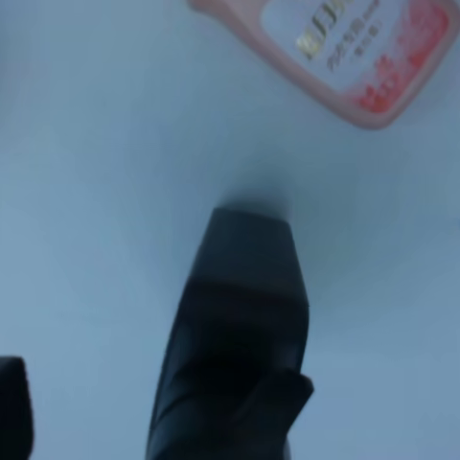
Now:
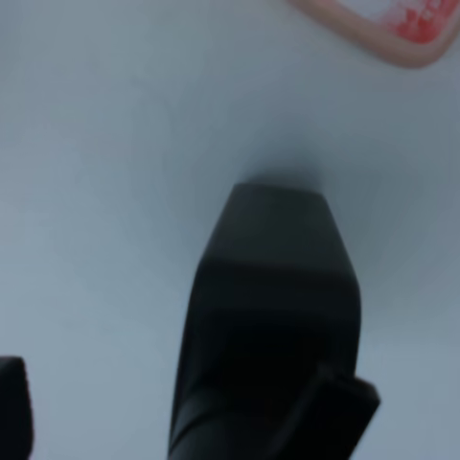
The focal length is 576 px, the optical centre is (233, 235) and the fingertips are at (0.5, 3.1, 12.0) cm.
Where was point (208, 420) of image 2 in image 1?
[186, 400]
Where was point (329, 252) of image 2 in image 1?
[288, 277]
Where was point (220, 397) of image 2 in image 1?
[196, 383]
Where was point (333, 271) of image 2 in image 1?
[290, 293]
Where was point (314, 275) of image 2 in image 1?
[275, 295]
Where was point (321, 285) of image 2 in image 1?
[279, 303]
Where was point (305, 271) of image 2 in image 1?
[267, 292]
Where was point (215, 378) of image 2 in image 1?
[193, 369]
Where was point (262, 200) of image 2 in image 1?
[238, 226]
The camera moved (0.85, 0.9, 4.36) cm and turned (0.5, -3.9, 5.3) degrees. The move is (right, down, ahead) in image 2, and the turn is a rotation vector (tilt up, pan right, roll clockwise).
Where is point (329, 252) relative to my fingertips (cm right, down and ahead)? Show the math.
In image 1: (288, 277)
Lens distortion: small
With the camera's turn undone = (288, 277) rotated by (-0.5, 3.9, -5.3) degrees = (332, 275)
Parallax in y = 275 − 252 = 23 px
Pixels from centre = 275 − 235 = 40 px
Depth = (focal length × move down − pixels from centre × move ahead) ÷ parallax = (576 × 0.9 − 40 × 4.36) ÷ 23 = (518.4 − 174.4) ÷ 23 = 344 ÷ 23 = 15.0 cm
Right of the camera = (x − centre x) × depth ÷ focal length = (329 − 233) × 15.0 ÷ 576 = 2.5 cm
Down from the camera = (y − centre y) × depth ÷ focal length = (252 − 235) × 15.0 ÷ 576 = 0.4 cm
From the fingertips = (right, down, depth) − fingertips = (2.5, 0.4, 15.0) − (0.5, 3.1, 12.0) = (2.0, -2.7, 3.0) cm
Between the fingers? no
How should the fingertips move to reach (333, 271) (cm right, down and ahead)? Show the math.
In image 1: (290, 293)
Lens distortion: small
With the camera's turn undone = (290, 293) rotated by (-0.5, 3.9, -5.3) degrees = (335, 291)
Parallax in y = 291 − 271 = 20 px
Pixels from centre = 291 − 235 = 56 px
Depth = (focal length × move down − pixels from centre × move ahead) ÷ parallax = (576 × 0.9 − 56 × 4.36) ÷ 20 = (518.4 − 244.16) ÷ 20 = 274.24 ÷ 20 = 13.7 cm
Right of the camera = (x − centre x) × depth ÷ focal length = (333 − 233) × 13.7 ÷ 576 = 2.4 cm
Down from the camera = (y − centre y) × depth ÷ focal length = (271 − 235) × 13.7 ÷ 576 = 0.9 cm
From the fingertips = (right, down, depth) − fingertips = (2.4, 0.9, 13.7) − (0.5, 3.1, 12.0) = (1.9, -2.2, 1.7) cm
Between the fingers? no
